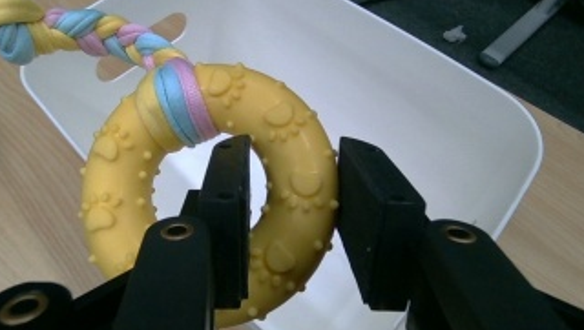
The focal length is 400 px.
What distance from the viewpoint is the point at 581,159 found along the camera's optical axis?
37.9cm

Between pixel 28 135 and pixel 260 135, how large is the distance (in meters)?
0.356

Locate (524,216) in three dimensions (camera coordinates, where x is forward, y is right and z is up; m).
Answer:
(0.348, 0.195, -0.043)

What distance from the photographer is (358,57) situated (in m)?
0.272

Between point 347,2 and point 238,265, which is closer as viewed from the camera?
point 238,265

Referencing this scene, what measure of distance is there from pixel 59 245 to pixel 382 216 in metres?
0.317

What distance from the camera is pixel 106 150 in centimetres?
9.5

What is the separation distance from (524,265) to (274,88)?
0.309 m

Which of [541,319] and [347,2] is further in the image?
[347,2]

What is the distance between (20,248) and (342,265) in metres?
0.258

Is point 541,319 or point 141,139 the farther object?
point 141,139

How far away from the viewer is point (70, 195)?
331 mm

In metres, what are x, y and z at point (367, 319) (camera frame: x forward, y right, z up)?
(0.296, 0.055, -0.113)

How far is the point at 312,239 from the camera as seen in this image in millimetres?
95

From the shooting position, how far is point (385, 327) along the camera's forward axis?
294 millimetres

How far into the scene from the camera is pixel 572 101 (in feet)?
4.073

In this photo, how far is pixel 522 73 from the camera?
128.4cm

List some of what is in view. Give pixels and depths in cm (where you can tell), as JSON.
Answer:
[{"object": "yellow rubber ring toy", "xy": [150, 175]}, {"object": "braided pastel rope", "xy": [72, 28]}, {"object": "white bin", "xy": [424, 93], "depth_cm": 25.3}]
